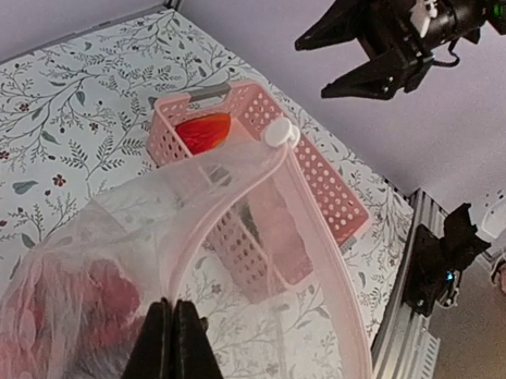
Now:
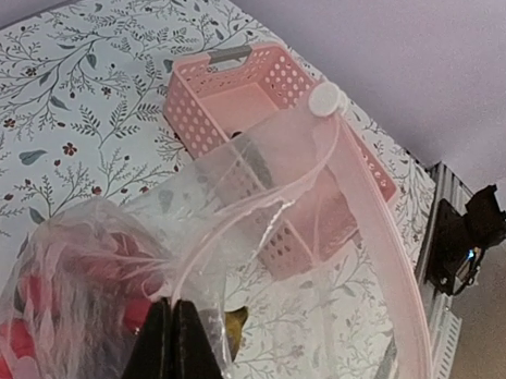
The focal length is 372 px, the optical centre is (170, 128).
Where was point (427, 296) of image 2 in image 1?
[403, 318]
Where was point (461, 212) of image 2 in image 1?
[439, 236]
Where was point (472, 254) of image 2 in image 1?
[451, 276]
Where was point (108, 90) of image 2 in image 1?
[95, 126]
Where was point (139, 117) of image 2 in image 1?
[124, 151]
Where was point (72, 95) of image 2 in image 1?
[62, 130]
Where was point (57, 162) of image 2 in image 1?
[47, 192]
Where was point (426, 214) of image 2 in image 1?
[403, 239]
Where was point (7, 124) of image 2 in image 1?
[1, 156]
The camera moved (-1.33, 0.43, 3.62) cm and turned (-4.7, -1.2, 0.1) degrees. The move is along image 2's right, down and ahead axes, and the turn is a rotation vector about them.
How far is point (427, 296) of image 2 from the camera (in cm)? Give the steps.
Match in image 1: (403, 318)
Lens distortion: too large to triangulate
Depth by eye ≈ 43.6 cm
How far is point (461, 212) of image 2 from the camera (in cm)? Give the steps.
Match in image 1: (439, 236)
Lens distortion: too large to triangulate
Depth by eye ≈ 58.4 cm
